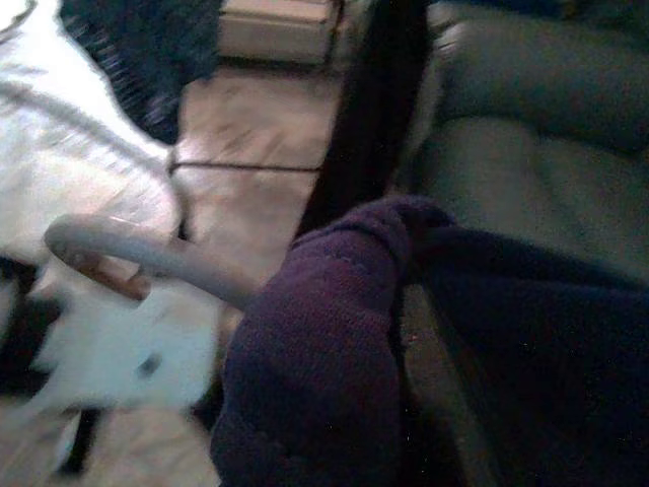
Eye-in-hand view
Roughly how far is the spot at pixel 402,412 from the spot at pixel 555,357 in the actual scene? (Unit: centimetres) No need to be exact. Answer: 4 centimetres
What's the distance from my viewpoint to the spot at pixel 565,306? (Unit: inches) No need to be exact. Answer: 4 inches
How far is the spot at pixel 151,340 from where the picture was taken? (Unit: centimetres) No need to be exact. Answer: 16 centimetres
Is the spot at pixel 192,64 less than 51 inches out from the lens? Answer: yes
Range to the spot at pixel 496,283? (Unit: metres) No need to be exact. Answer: 0.10 metres
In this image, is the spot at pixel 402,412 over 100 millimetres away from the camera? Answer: no
